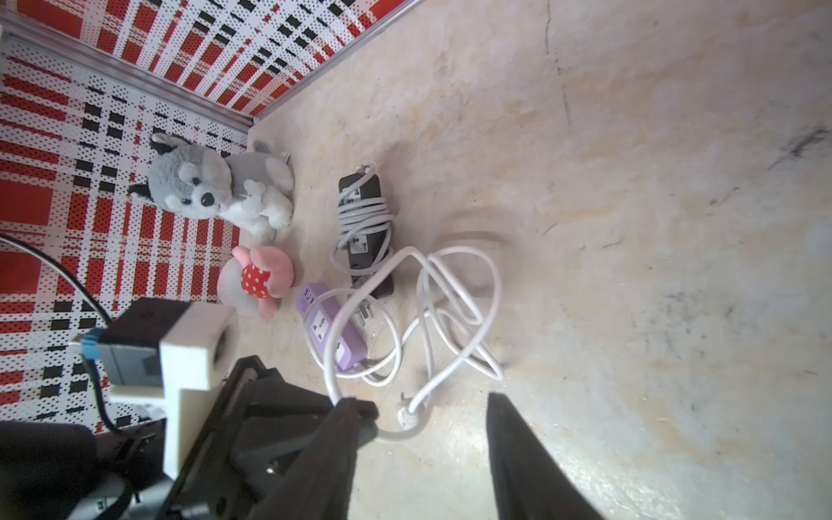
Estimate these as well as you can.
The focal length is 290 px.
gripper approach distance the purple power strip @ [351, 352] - 0.244m.
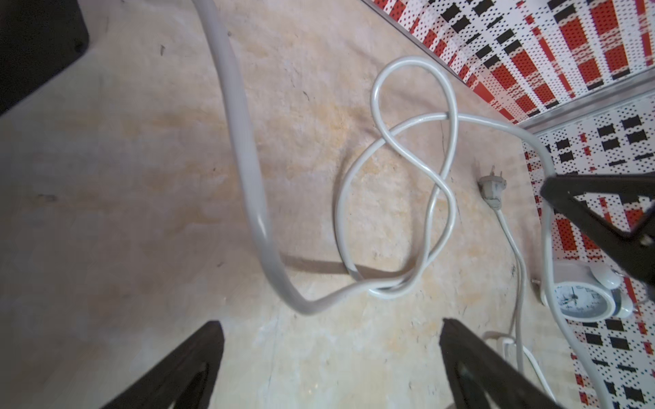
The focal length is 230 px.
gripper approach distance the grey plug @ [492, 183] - 0.256m.
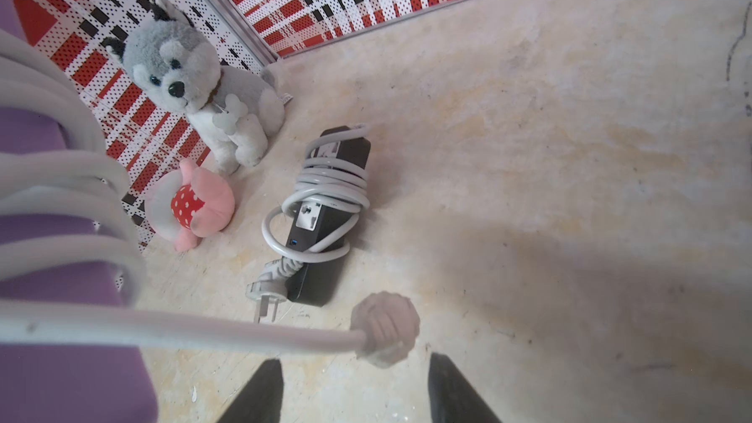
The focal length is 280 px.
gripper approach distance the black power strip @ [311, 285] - 0.137m.
